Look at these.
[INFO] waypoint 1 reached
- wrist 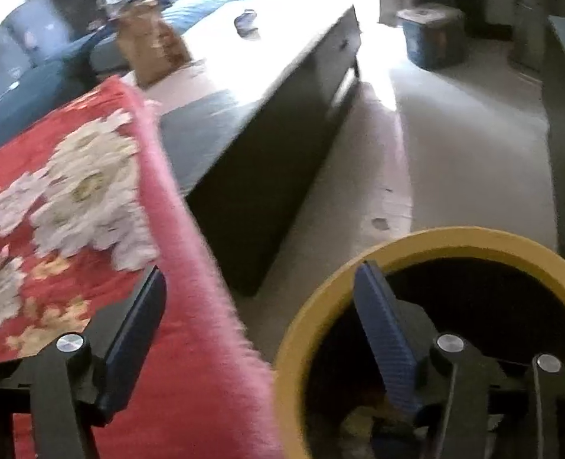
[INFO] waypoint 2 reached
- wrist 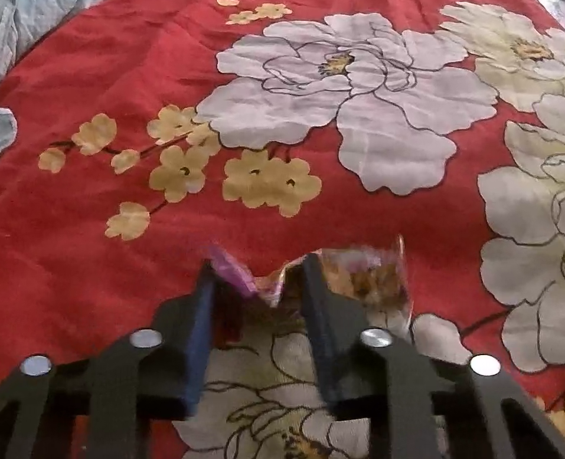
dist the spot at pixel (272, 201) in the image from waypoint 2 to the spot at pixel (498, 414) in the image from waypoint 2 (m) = 0.1
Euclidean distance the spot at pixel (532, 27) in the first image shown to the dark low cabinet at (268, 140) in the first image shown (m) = 1.3
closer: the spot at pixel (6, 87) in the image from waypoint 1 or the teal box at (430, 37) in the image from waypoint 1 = teal box at (430, 37) in the image from waypoint 1
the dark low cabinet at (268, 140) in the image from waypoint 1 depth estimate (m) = 0.8
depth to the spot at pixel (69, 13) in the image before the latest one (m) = 2.2
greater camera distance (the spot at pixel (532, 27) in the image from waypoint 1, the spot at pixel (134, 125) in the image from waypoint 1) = spot at pixel (532, 27) in the image from waypoint 1
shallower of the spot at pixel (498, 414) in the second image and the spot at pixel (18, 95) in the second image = spot at pixel (498, 414) in the second image
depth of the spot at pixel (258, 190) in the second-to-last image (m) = 0.8
